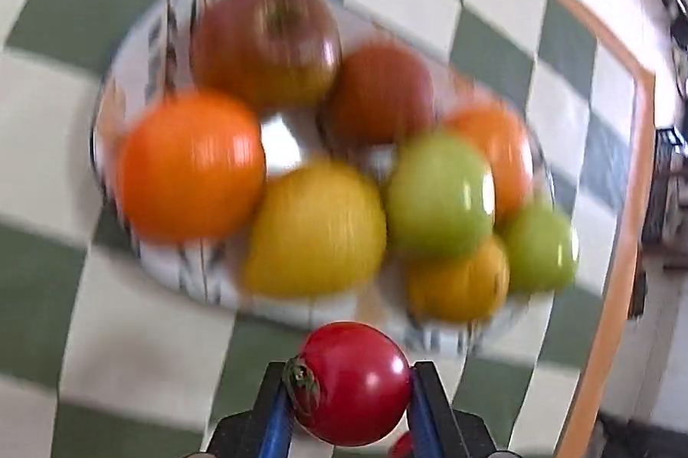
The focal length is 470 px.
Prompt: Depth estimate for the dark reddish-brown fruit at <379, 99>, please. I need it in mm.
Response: 181 mm

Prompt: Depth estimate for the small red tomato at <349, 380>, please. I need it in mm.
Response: 103 mm

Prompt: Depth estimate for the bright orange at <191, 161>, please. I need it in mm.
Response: 136 mm

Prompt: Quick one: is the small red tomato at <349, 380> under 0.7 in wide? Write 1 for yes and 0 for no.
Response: 0

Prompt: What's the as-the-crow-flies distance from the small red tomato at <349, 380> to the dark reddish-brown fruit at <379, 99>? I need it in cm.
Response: 12.0 cm

